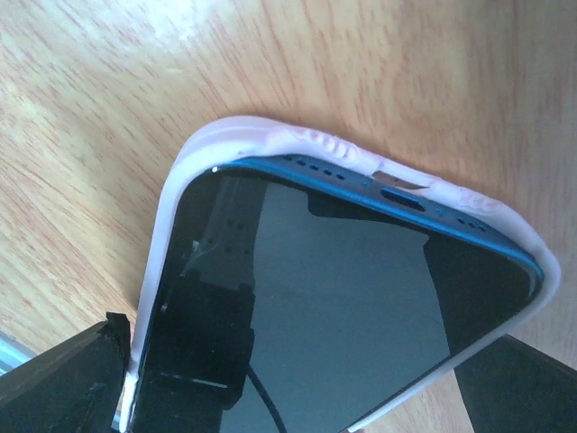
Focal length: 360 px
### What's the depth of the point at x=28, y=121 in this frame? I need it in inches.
The point at x=28, y=121 sits about 2.5 inches away.

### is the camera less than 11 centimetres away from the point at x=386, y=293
Yes.

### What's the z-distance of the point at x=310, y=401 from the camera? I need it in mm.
99 millimetres.

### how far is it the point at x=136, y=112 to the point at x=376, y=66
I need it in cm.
I get 4.0 centimetres.

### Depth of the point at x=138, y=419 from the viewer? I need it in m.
Its depth is about 0.109 metres.

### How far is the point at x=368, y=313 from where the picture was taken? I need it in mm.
Close to 73 millimetres.

